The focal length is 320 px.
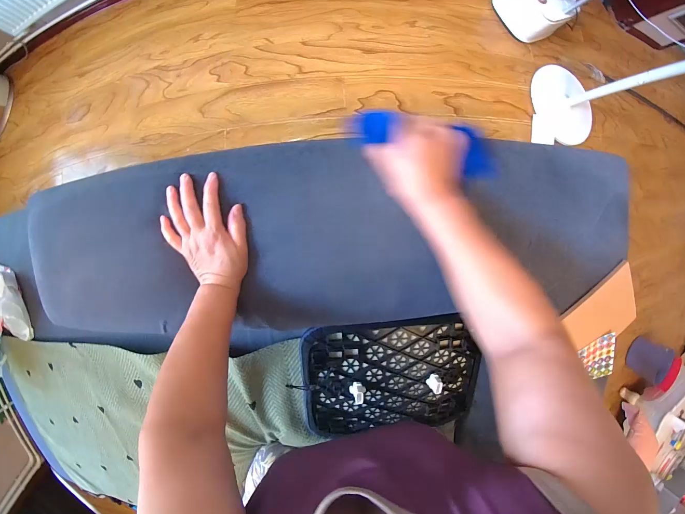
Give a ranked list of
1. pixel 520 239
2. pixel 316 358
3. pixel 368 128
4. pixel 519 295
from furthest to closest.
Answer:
pixel 316 358 → pixel 520 239 → pixel 368 128 → pixel 519 295

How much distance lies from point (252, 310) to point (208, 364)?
13.0 centimetres

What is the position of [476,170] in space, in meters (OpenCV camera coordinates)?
(0.184, -0.119, 0.399)

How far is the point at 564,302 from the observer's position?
0.44 meters

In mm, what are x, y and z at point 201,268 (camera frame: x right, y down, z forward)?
(-187, 16, 392)

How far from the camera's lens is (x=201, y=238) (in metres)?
0.37

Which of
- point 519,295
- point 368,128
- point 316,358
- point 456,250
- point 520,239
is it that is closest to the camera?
point 519,295

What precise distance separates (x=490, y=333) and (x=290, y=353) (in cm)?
42.4

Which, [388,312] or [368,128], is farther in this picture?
[388,312]

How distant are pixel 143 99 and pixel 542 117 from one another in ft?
5.18

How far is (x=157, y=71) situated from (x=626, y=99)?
7.786ft

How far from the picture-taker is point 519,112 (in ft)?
3.44

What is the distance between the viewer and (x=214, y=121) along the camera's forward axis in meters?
0.95

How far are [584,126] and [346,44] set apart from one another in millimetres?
1115

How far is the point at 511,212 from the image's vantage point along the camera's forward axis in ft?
1.35

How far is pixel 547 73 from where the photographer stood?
1.01 meters

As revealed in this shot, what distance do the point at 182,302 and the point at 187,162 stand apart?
0.19 meters

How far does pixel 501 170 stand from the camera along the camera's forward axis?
403 mm

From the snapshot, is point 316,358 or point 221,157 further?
point 316,358

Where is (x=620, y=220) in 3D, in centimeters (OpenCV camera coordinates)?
(53.0, -6.4, 43.3)

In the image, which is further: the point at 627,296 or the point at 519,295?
the point at 627,296

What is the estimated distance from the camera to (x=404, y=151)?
36.1 cm

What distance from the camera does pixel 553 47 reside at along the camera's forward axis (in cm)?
101.2
